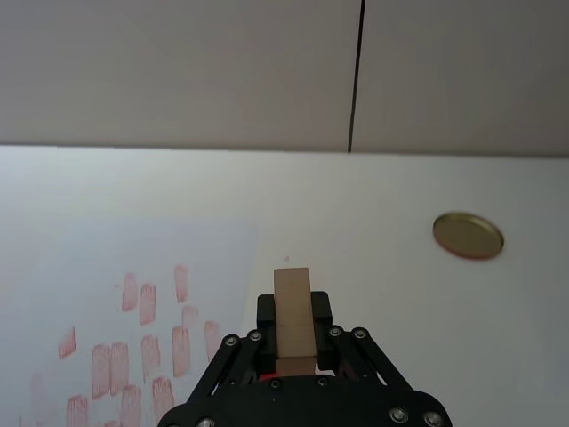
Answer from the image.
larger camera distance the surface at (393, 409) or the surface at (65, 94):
surface at (65, 94)
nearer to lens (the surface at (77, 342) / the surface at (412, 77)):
surface at (77, 342)
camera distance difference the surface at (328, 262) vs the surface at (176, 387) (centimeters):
8.7
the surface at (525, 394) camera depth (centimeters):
23.8
